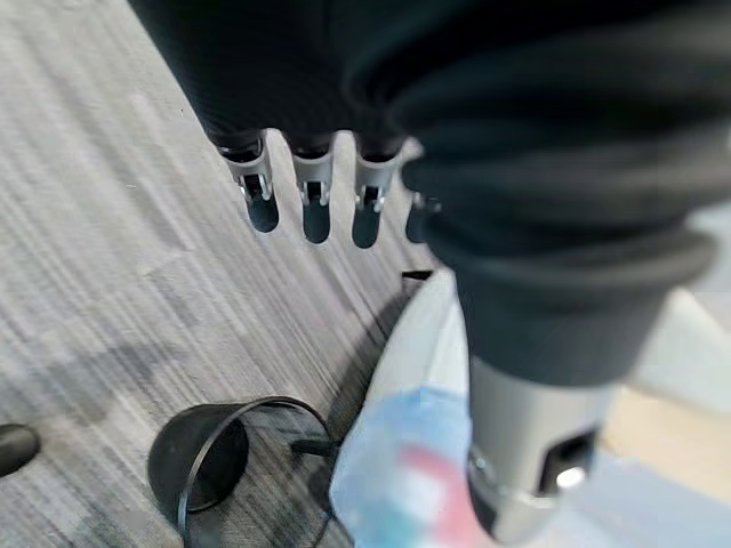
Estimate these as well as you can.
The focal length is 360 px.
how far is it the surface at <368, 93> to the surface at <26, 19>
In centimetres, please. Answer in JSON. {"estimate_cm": 76.7}
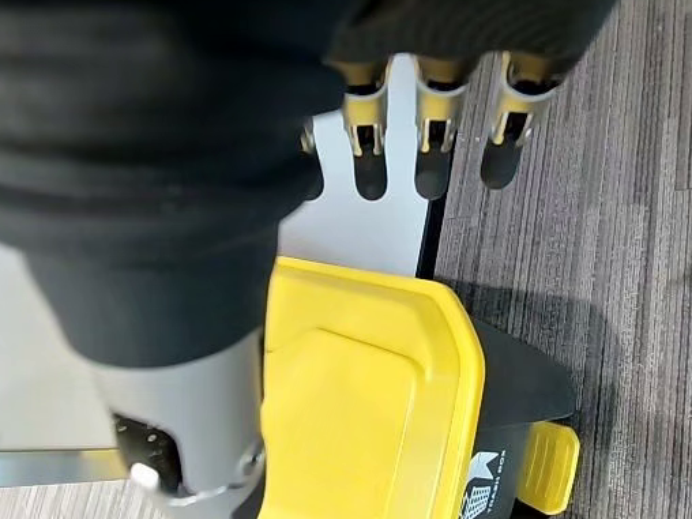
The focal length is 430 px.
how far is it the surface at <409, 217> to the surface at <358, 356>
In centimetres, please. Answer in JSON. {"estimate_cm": 49.8}
